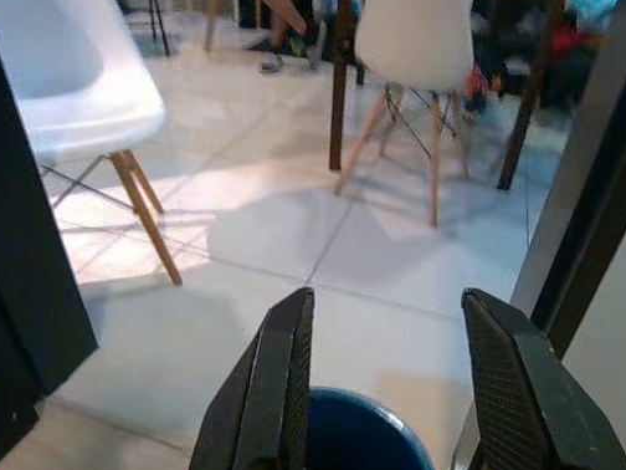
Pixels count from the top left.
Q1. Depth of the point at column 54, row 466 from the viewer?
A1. 880 mm

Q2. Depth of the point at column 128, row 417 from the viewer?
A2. 951 mm

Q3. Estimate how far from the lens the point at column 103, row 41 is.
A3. 1198 mm

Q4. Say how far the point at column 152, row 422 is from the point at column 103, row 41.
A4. 853 mm

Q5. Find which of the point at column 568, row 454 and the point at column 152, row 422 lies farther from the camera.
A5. the point at column 152, row 422

